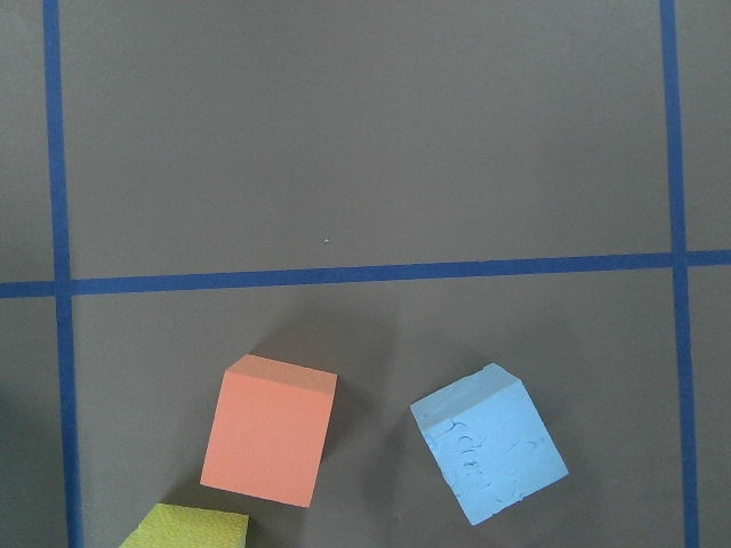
the spot at pixel (519, 465) depth estimate = 28.8 centimetres
the spot at pixel (99, 146) z distance from camera = 33.7 centimetres
estimated depth of the spot at pixel (113, 474) = 33.9 centimetres
depth to the spot at pixel (222, 153) = 33.9 centimetres
the spot at pixel (503, 373) camera depth = 31.3 centimetres
true distance the spot at pixel (113, 461) to the spot at pixel (222, 153) = 21.0 centimetres
